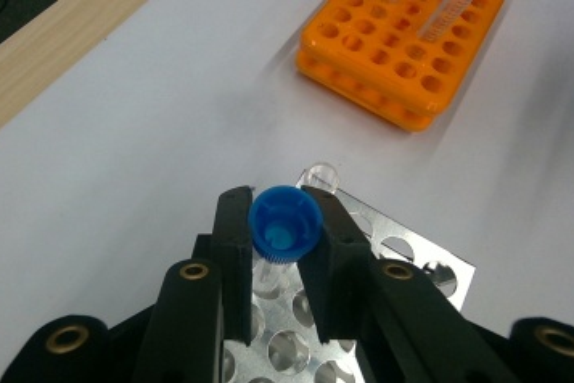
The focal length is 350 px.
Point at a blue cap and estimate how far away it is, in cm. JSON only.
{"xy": [285, 222], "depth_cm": 9.3}
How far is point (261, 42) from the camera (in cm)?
33.1
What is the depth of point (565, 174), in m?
0.29
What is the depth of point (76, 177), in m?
0.27
